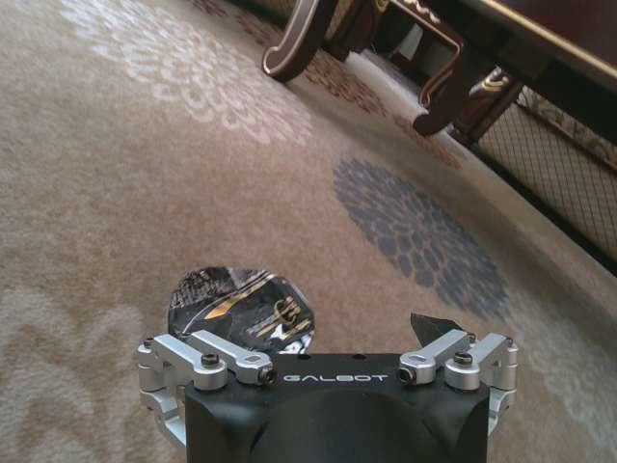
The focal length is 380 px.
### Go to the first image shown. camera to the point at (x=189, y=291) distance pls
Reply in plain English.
The camera is separated from the point at (x=189, y=291) by 24.4 cm.

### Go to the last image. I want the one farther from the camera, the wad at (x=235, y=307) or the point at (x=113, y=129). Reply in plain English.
Checking the wad at (x=235, y=307) against the point at (x=113, y=129), the farther from the camera turns out to be the point at (x=113, y=129).

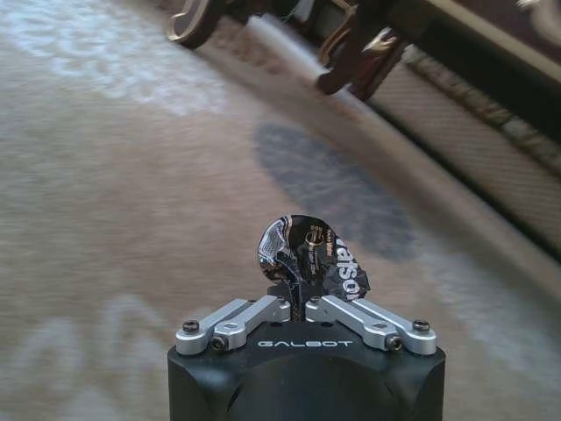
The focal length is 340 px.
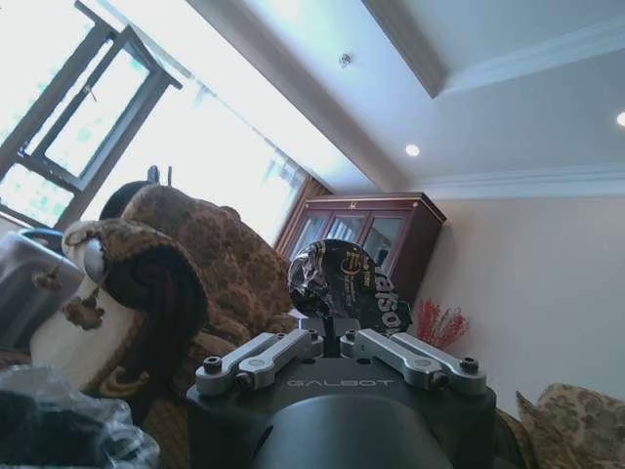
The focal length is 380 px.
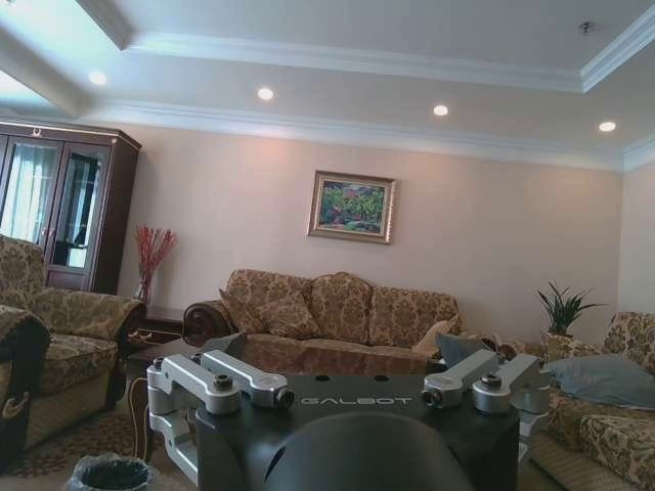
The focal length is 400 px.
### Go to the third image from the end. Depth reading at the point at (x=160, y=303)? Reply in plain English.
Along the camera's viewing axis, the point at (x=160, y=303) is 25.0 cm out.

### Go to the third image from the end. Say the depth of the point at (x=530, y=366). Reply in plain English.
The point at (x=530, y=366) has a depth from the camera of 51.5 cm.

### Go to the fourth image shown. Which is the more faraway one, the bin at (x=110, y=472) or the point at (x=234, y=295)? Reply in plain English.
Between the bin at (x=110, y=472) and the point at (x=234, y=295), the one lying at greater depth is the point at (x=234, y=295).

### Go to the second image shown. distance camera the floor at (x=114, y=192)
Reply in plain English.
The floor at (x=114, y=192) has a depth from the camera of 30.8 cm.

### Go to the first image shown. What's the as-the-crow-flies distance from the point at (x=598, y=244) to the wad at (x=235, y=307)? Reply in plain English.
Going straight from the point at (x=598, y=244) to the wad at (x=235, y=307) covers 154.7 cm.

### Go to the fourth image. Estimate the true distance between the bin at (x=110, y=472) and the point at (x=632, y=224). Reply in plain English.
A string stretched from the bin at (x=110, y=472) to the point at (x=632, y=224) would measure 431.4 cm.

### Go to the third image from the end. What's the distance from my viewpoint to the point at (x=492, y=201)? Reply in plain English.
Along the camera's viewing axis, the point at (x=492, y=201) is 145.5 cm out.

